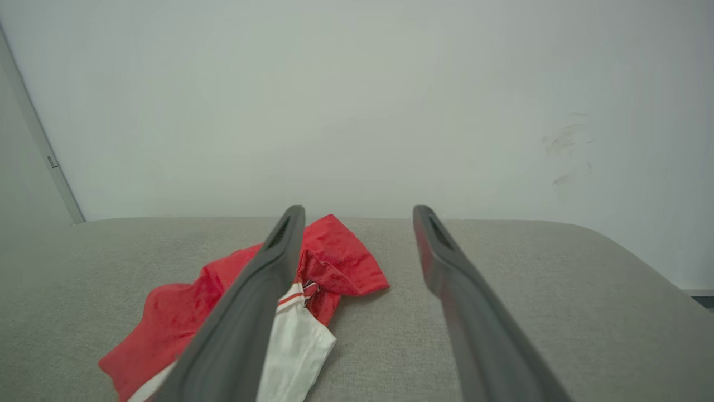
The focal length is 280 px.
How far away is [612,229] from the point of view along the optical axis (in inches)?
25.16

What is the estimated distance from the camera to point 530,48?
0.537m

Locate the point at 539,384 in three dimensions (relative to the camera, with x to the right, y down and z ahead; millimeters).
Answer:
(35, 36, 50)

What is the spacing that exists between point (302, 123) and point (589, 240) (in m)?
0.605

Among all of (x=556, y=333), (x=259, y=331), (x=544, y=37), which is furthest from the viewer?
(x=544, y=37)

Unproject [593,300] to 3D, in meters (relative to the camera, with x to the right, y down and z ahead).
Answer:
(0.270, 0.115, 0.295)

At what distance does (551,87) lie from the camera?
0.556 meters

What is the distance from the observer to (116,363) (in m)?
0.211

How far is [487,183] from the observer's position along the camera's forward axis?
647mm

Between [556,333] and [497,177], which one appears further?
[497,177]

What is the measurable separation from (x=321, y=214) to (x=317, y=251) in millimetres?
423

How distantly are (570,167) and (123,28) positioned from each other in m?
1.109

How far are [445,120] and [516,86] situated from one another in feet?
0.513

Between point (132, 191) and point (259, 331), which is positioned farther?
point (132, 191)

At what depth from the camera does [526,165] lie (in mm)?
618

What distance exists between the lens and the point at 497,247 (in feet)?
1.329

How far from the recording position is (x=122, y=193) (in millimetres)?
818

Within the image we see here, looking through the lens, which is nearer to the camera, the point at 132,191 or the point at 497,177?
the point at 497,177

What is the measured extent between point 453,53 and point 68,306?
2.465 feet

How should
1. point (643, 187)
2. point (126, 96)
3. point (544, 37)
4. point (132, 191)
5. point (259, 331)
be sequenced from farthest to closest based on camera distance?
point (132, 191), point (126, 96), point (643, 187), point (544, 37), point (259, 331)

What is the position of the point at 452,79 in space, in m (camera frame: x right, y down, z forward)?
(0.209, -0.253, 0.577)

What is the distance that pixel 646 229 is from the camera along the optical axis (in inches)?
24.73

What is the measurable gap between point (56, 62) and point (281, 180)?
2.295ft
